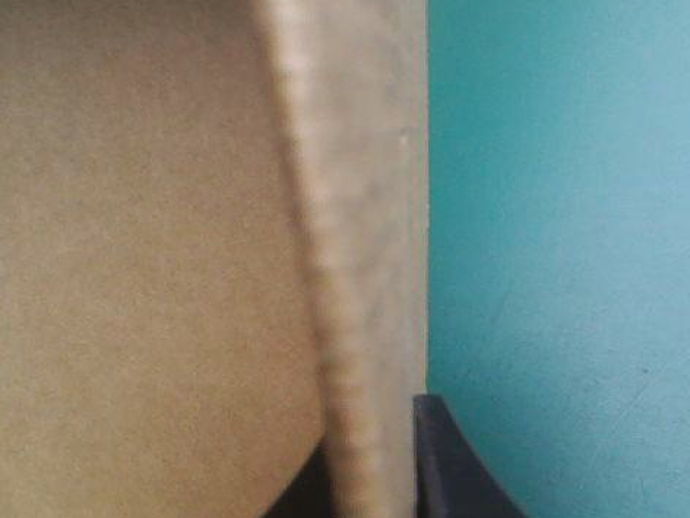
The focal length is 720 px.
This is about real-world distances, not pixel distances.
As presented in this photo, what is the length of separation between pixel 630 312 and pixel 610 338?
17mm

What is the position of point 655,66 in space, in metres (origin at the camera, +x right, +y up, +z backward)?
(0.175, 0.108, -0.401)

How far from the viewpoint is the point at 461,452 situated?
0.315 feet

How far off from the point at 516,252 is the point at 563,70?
0.374 ft

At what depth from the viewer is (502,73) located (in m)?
0.431

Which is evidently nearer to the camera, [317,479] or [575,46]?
[317,479]

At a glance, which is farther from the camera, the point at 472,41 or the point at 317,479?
the point at 472,41

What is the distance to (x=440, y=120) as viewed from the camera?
433 mm

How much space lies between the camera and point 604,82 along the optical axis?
16.04 inches

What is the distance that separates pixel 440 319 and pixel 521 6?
0.202m

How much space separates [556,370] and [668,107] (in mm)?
159

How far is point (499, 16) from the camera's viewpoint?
444 mm

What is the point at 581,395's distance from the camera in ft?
1.182

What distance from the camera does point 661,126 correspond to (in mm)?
389

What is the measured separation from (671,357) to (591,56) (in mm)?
179

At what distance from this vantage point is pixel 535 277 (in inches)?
15.20

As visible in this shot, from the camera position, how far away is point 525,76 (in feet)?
1.394

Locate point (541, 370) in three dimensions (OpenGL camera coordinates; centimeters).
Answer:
(10.2, -5.8, -37.0)

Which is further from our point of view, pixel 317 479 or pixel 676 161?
pixel 676 161

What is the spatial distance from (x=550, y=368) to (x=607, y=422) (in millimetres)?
38

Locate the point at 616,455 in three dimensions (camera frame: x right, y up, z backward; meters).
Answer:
(0.132, -0.096, -0.347)
